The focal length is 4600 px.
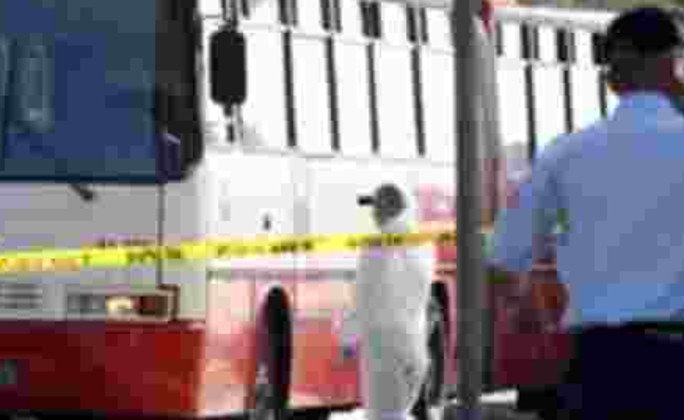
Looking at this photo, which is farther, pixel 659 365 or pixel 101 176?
pixel 101 176

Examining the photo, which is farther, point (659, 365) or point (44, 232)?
point (44, 232)

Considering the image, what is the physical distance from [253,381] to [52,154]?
6.67 feet

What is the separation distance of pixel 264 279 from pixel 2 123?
220cm

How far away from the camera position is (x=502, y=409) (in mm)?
36211

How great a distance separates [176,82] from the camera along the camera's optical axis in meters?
24.7

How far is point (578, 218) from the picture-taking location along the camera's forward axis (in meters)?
11.0

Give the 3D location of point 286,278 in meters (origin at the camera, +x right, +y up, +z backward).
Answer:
(-0.32, -0.40, -26.77)

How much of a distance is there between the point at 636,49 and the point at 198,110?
13.8 meters

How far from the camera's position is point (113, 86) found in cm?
2475

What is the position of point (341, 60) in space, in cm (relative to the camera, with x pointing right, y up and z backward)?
(0, 93, -2853)

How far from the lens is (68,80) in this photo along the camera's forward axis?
24779mm

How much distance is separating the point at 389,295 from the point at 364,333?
0.21 m

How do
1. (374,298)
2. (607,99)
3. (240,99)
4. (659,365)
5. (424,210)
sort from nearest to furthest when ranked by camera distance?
(659,365) < (374,298) < (240,99) < (424,210) < (607,99)

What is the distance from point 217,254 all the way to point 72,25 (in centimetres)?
147

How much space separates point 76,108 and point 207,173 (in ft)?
2.60

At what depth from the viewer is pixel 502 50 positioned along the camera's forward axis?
3322 centimetres

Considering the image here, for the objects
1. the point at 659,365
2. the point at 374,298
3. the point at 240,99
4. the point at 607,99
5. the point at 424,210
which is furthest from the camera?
the point at 607,99

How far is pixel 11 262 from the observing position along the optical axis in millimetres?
24015

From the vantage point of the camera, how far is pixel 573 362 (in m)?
10.8

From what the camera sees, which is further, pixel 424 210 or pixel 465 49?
pixel 424 210

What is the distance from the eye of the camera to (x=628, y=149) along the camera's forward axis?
10894 mm

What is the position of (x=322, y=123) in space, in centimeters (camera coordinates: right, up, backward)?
(-12, 53, -2789)
